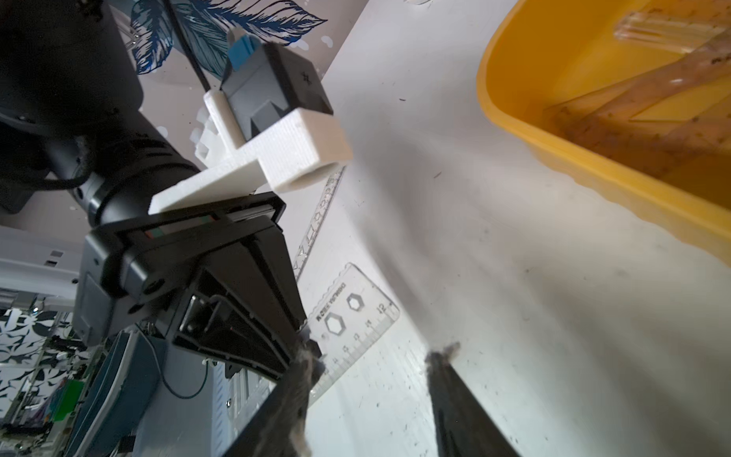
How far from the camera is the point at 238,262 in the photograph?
0.110 metres

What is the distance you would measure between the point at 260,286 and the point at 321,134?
6.4 centimetres

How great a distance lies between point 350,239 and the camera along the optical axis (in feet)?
0.946

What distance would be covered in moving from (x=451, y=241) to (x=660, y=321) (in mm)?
110

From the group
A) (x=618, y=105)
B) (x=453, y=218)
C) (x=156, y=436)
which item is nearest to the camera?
(x=618, y=105)

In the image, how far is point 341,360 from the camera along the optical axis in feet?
0.375

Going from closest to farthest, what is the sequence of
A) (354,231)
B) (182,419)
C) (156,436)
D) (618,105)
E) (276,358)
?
(276,358) < (618,105) < (354,231) < (182,419) < (156,436)

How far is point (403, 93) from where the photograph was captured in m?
0.313

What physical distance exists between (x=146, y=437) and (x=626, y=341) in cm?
76.0

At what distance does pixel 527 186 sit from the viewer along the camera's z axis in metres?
0.175

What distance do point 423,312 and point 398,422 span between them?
0.069 meters

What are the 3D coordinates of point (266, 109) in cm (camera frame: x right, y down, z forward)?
(-3.2, -3.6, 8.6)

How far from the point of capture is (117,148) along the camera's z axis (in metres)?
0.126

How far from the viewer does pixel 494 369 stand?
154mm

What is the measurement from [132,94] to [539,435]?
253mm

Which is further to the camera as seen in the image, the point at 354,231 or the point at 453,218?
the point at 354,231

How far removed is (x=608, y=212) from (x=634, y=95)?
64 mm

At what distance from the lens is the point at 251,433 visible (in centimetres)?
6.4

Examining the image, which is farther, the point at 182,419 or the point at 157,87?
the point at 157,87

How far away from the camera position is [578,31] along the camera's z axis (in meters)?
0.161

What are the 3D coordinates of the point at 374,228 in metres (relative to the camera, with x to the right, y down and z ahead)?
(0.009, 0.000, 0.268)

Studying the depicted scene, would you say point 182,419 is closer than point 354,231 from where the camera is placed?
No

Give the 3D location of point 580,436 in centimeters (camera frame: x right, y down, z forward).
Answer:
(9.7, 8.8, 12.2)
